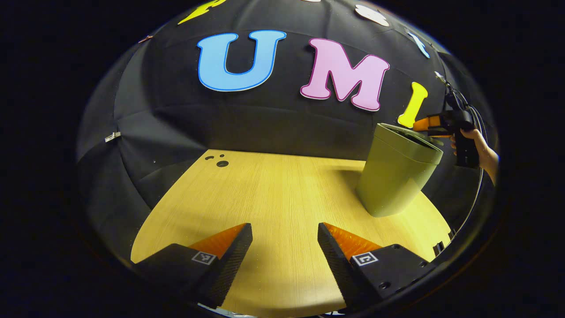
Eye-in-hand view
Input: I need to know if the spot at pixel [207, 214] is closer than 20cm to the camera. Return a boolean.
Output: false
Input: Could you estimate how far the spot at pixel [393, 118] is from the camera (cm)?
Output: ~50cm
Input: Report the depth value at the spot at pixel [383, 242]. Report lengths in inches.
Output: ~11in
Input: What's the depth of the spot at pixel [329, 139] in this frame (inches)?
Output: ~24in
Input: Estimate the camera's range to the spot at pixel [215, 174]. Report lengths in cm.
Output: ~51cm
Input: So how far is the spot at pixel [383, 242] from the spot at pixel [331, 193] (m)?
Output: ~0.28m
